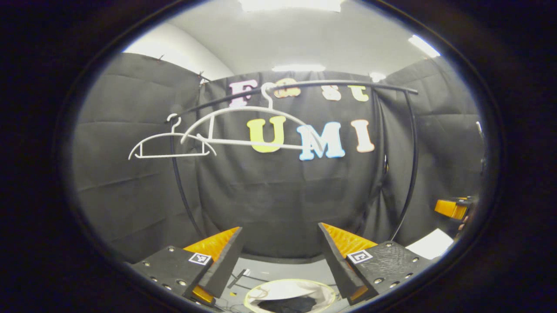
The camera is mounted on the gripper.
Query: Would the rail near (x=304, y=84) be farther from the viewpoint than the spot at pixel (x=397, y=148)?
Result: No
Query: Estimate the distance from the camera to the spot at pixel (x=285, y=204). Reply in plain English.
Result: 110.1 cm.
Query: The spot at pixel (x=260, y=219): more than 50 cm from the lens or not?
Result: Yes
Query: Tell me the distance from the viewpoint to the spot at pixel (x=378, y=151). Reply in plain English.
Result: I'd estimate 103.3 cm.
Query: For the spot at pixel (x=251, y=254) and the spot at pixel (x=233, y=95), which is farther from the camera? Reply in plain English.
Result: I think the spot at pixel (x=251, y=254).
